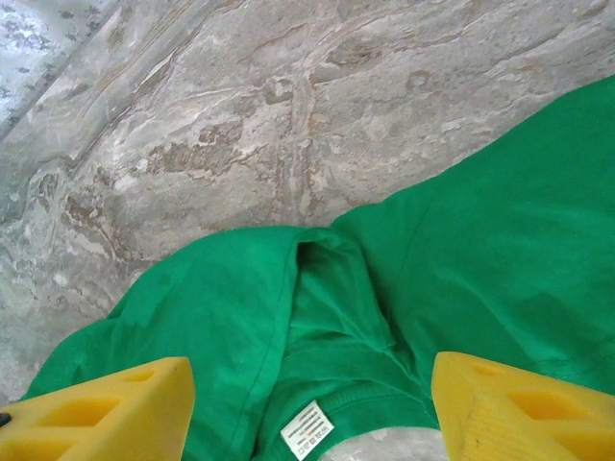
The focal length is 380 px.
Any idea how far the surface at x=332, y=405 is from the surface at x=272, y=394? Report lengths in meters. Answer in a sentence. In the real scene, the surface at x=332, y=405 and the surface at x=272, y=394 are separated by 0.043 m, point to point.
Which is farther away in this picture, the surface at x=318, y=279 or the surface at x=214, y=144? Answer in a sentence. From the camera's viewpoint, the farther of the surface at x=318, y=279 and the surface at x=214, y=144 is the surface at x=214, y=144.
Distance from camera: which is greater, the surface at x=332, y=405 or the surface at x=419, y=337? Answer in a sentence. Of the surface at x=332, y=405 and the surface at x=419, y=337, the one with the larger depth is the surface at x=332, y=405.
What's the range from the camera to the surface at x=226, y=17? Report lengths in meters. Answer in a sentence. From where the picture was taken, the surface at x=226, y=17 is about 0.314 m away.
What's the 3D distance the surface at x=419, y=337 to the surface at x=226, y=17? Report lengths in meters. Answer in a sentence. The direct distance between the surface at x=419, y=337 and the surface at x=226, y=17 works out to 0.293 m.
